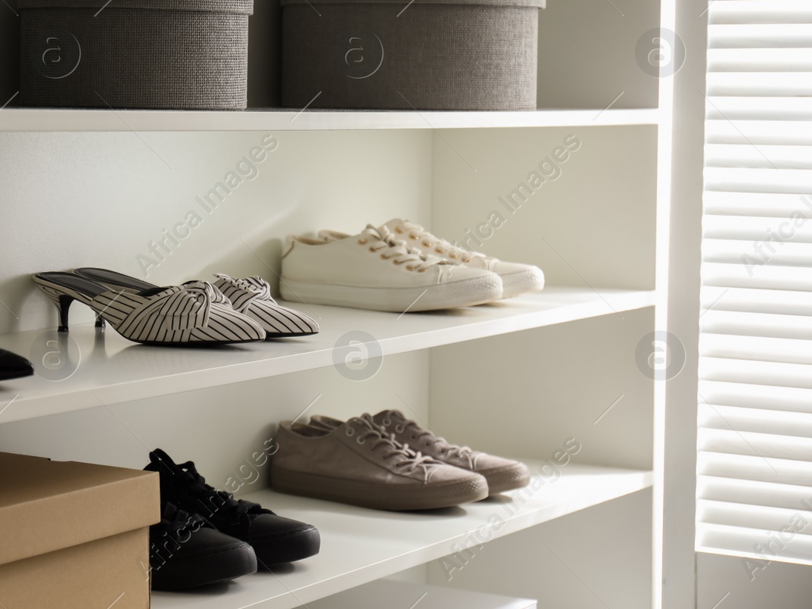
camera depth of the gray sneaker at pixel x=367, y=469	2.2 meters
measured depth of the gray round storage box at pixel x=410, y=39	2.1 meters
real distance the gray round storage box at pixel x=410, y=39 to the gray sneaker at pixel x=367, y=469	0.5 meters
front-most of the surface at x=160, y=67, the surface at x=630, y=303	the surface at x=160, y=67
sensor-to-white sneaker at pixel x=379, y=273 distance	2.2 meters
